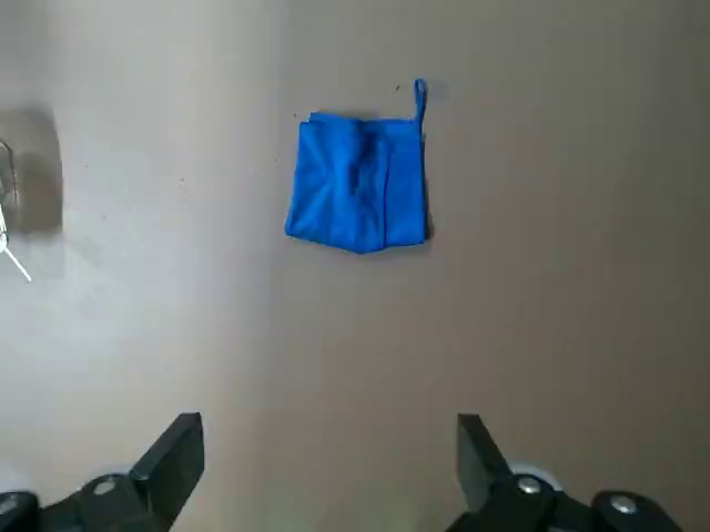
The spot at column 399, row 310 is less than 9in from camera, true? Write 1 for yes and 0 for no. 0
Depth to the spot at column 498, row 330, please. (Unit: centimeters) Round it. Looks like 55cm.
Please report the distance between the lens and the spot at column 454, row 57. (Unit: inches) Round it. It's roughly 19in from the lens.
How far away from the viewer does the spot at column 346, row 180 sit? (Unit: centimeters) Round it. I'd say 49cm.
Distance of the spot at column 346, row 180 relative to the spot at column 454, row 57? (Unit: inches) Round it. It's about 7in.
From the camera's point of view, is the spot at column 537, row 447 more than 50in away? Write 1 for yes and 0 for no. 0
